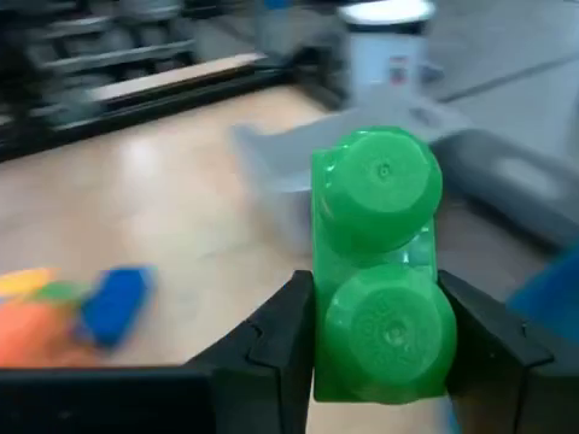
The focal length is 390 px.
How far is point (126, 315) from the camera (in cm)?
29.1
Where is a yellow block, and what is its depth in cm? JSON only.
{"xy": [13, 285], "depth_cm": 30.6}
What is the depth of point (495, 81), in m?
2.74
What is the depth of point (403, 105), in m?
0.42
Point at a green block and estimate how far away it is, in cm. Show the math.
Location: (384, 311)
Endpoints: (381, 127), (385, 403)
Size in the image = √((385 − 381)² + (403 − 127)²) = 276 px
Physical size ≈ 5.7 cm
Depth = focal length × physical size / size in the image = 390 × 5.7 / 276 = 8.1 cm
